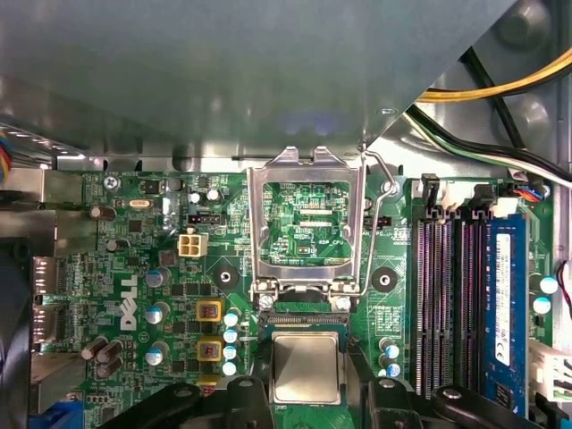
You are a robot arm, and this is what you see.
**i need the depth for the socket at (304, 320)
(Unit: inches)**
About 6.3 inches from the camera.

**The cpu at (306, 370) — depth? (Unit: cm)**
It's about 15.6 centimeters away.

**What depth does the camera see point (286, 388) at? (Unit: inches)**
Point (286, 388) sits about 6.2 inches away.

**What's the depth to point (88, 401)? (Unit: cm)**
16.6 centimeters.

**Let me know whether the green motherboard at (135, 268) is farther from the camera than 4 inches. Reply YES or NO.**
YES

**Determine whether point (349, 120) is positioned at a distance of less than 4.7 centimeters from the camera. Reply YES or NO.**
NO

